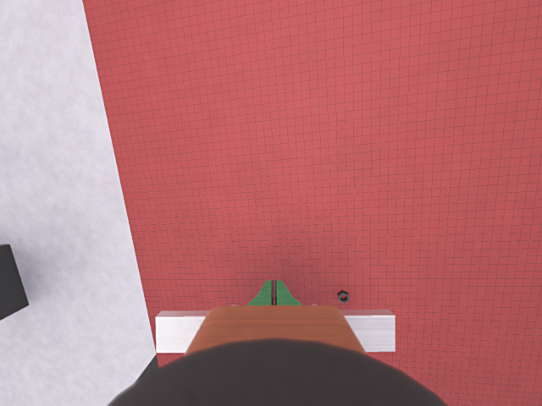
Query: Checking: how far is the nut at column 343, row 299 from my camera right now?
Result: 27 centimetres
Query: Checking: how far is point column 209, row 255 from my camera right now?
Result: 29 centimetres
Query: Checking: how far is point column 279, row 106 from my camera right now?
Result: 24 centimetres
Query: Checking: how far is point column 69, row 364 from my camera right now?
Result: 137 centimetres
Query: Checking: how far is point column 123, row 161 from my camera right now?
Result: 28 centimetres
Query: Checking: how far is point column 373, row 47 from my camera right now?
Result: 22 centimetres
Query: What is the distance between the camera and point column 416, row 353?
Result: 27 centimetres
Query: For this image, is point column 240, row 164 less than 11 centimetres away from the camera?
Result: Nope
